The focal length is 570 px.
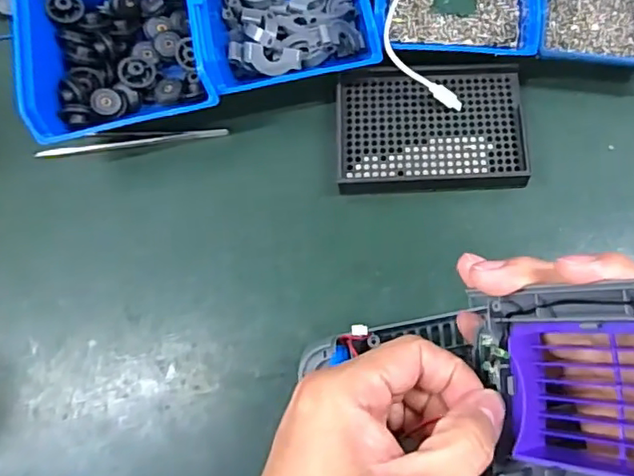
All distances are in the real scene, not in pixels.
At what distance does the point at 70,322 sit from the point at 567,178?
35.4 centimetres

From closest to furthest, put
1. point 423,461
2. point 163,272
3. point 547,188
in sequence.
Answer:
1. point 423,461
2. point 547,188
3. point 163,272

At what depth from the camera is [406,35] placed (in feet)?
1.34

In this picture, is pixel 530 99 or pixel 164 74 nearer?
pixel 530 99

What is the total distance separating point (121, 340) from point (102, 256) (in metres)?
0.06

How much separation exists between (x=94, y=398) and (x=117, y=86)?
0.699ft

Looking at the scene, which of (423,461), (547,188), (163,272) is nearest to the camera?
(423,461)

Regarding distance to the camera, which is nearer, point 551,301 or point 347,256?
point 551,301

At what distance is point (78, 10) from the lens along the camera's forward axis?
44.1 centimetres

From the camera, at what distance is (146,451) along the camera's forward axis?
0.40 meters

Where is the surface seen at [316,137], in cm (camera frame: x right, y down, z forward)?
(0.2, -7.4, 41.7)

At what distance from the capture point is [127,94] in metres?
0.44

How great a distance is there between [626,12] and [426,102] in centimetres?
18.0

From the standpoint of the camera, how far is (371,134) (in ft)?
1.33

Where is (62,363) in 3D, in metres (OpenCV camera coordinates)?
(-0.159, 0.078, 0.421)

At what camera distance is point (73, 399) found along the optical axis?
1.361 feet

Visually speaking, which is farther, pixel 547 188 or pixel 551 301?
pixel 547 188

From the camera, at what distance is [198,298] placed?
41.4 cm

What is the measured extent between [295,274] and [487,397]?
0.19m

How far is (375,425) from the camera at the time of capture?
9.00 inches

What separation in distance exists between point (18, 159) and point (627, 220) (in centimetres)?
44.8

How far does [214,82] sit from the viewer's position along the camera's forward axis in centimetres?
38.6

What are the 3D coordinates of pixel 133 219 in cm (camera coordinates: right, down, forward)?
(-12.5, -1.6, 43.7)
